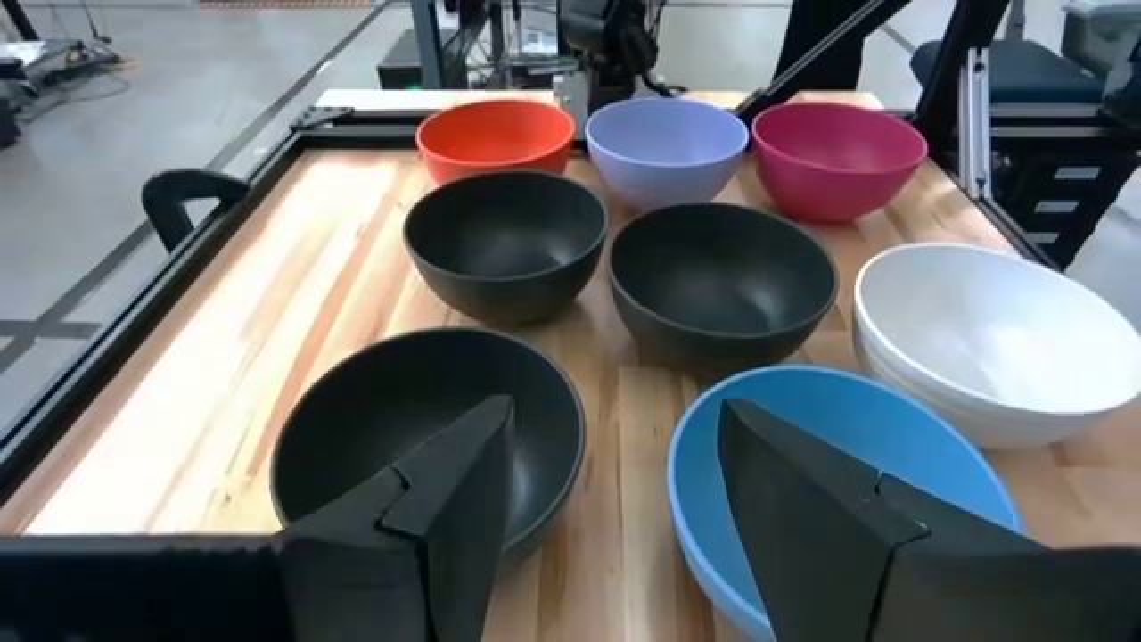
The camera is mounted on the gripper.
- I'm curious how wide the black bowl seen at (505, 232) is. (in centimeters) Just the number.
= 14.3
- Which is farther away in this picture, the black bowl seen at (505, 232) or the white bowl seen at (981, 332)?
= black bowl
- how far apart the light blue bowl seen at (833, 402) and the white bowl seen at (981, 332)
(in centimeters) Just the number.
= 16.5
